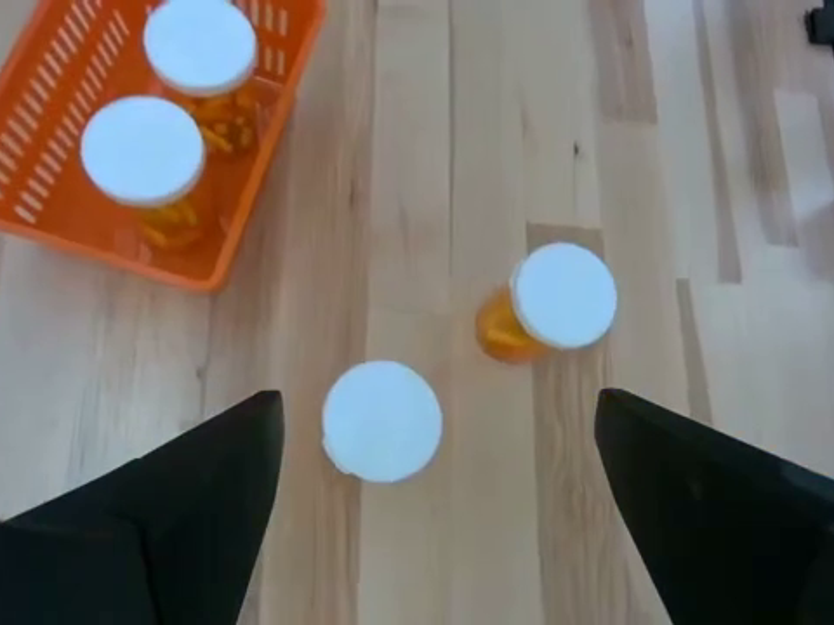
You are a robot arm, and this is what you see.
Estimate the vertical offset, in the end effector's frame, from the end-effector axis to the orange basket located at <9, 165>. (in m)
up: 0.035
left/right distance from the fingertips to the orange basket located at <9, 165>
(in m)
left: 0.175
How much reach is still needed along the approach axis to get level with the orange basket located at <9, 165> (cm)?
14.8
